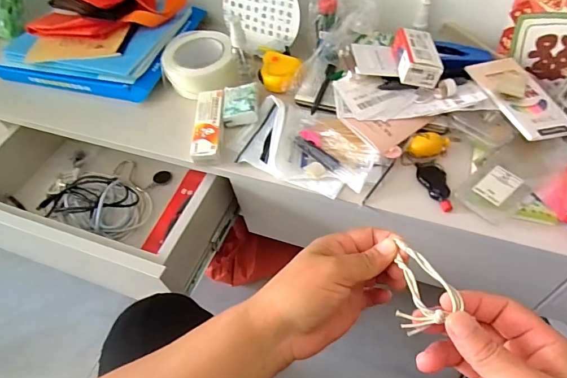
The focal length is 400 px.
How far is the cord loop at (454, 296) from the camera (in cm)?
27.0
